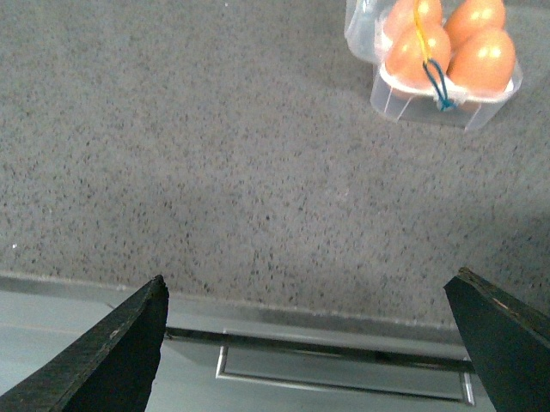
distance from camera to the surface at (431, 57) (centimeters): 22.8
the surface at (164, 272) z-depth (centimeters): 19.9
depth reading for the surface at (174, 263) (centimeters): 20.2
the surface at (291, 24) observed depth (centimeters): 32.7
